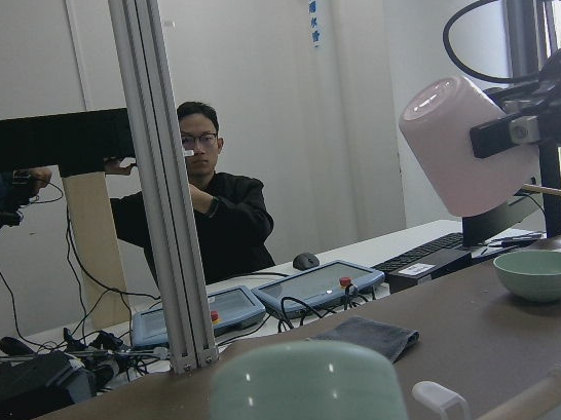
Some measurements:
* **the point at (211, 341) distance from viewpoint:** 2 ft.
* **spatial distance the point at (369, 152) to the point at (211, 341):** 7 ft.
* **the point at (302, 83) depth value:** 9 ft.
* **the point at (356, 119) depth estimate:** 9 ft.
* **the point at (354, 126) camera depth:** 9 ft.
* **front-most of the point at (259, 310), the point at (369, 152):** The point at (259, 310).
